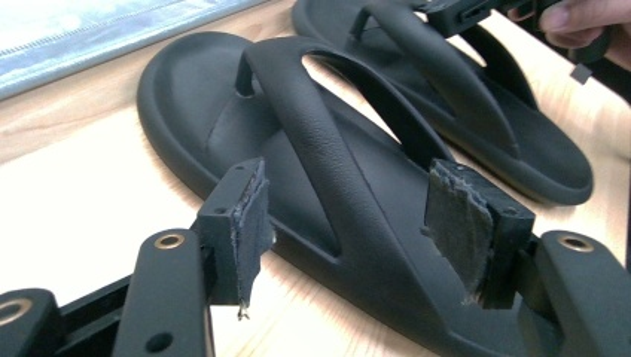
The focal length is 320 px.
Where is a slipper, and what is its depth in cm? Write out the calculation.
Position in the image: (235, 107)
Edges: (295, 264), (410, 106)
Apparent size = √((410 − 295)² + (264 − 106)²) = 195 px
True size ≈ 11.1 cm
Distance from the camera = focal length × true size / apparent size = 320 × 11.1 / 195 = 18.2 cm
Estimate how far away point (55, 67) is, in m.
0.187
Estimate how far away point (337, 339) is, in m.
0.161
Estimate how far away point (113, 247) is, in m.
0.153
